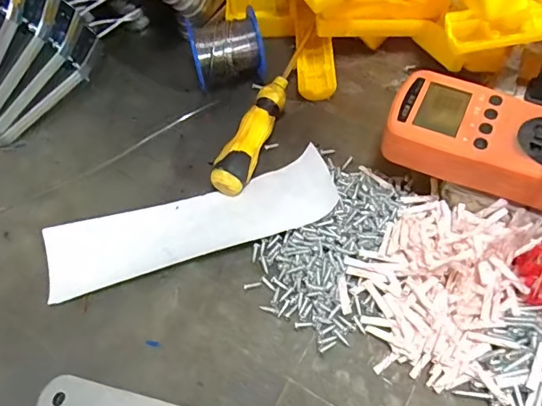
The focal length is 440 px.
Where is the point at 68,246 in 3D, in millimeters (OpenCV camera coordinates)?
(-150, 32, 325)

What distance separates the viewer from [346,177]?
34.9cm

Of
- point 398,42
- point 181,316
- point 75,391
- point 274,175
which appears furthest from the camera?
point 398,42

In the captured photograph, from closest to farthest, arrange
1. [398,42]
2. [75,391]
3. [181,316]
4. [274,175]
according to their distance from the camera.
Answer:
[75,391] → [181,316] → [274,175] → [398,42]

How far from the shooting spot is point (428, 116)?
0.380m

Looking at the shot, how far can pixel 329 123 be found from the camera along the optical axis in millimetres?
389

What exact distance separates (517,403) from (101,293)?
27.5cm

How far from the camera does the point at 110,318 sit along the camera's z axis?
30.6cm

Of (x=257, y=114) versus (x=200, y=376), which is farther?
(x=257, y=114)

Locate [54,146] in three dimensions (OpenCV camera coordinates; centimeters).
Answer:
(-19.7, -5.1, 40.0)

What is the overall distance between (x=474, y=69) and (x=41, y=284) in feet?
1.226

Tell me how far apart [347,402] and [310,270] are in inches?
3.38

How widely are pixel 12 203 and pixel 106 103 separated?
0.123 meters

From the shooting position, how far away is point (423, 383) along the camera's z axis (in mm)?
267

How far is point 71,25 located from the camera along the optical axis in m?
0.400

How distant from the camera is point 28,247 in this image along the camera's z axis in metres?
0.341

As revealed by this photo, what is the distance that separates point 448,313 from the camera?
0.278 metres

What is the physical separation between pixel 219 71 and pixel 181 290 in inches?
7.83

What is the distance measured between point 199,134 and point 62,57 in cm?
14.4

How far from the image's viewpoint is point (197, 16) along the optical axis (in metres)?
0.442

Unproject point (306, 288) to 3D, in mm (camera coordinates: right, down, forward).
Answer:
(24, 59, 302)

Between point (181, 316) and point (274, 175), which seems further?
point (274, 175)

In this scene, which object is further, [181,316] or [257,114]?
[257,114]
